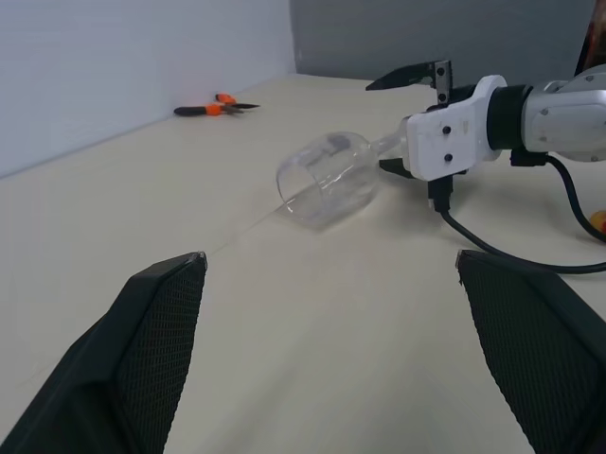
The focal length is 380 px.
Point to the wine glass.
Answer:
(327,181)

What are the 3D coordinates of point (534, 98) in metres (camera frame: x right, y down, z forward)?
(0.157, -0.088, 0.250)

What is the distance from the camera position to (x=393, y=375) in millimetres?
204

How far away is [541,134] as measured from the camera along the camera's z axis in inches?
9.90

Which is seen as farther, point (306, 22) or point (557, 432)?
point (306, 22)

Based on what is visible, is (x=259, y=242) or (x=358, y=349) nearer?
(x=358, y=349)

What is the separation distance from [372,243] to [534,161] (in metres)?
0.136

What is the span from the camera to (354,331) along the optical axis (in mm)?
233

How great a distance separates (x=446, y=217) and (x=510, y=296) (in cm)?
22.6

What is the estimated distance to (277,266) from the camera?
296 mm

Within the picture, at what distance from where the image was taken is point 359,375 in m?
0.207

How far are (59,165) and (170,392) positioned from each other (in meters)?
0.569

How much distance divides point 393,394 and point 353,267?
0.110m

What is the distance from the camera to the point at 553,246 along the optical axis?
28.4cm

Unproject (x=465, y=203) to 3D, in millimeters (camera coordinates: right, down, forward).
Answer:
(151, -23, 346)

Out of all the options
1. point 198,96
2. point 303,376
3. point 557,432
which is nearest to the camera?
point 557,432

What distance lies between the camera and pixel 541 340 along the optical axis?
0.069 m

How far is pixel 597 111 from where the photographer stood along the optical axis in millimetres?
226
